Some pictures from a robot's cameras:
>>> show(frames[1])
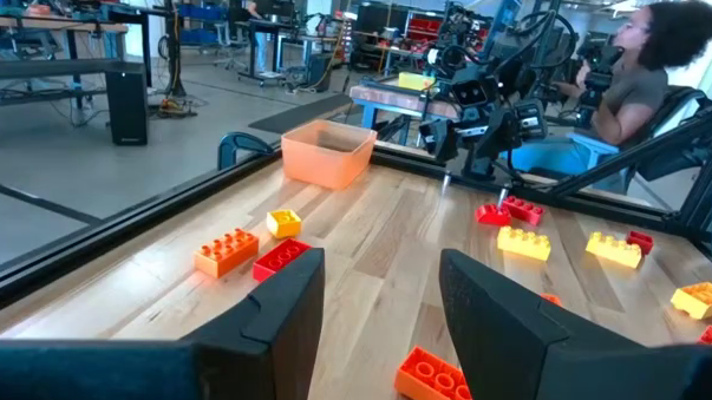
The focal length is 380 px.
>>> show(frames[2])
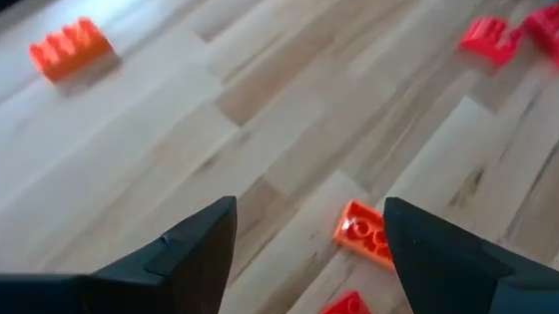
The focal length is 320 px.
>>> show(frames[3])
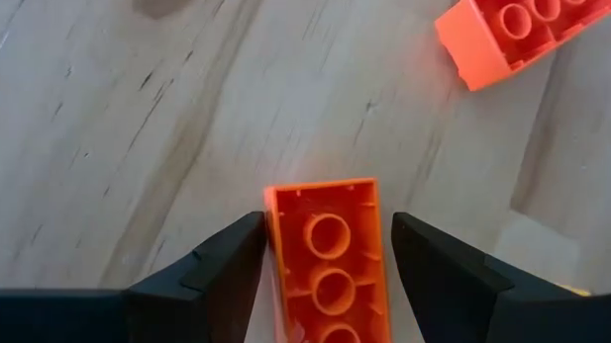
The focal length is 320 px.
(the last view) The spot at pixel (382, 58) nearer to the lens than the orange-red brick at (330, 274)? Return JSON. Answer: {"result": false}
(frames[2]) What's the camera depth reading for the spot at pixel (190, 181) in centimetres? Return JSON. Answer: {"result_cm": 27}
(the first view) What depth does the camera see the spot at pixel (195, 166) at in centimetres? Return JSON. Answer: {"result_cm": 292}
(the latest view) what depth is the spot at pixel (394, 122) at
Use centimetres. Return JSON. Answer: {"result_cm": 12}
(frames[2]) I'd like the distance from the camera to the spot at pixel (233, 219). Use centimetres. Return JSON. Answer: {"result_cm": 10}
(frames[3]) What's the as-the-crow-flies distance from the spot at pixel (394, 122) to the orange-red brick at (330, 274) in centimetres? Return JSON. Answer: {"result_cm": 6}
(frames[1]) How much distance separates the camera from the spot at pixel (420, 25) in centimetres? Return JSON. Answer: {"result_cm": 473}
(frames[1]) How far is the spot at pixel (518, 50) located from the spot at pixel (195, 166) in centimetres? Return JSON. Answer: {"result_cm": 279}
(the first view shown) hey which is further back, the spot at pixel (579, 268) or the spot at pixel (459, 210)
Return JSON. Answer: {"result": "spot at pixel (459, 210)"}
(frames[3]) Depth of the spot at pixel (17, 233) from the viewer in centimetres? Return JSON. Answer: {"result_cm": 9}
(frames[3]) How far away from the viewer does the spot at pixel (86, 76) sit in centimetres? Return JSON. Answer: {"result_cm": 10}
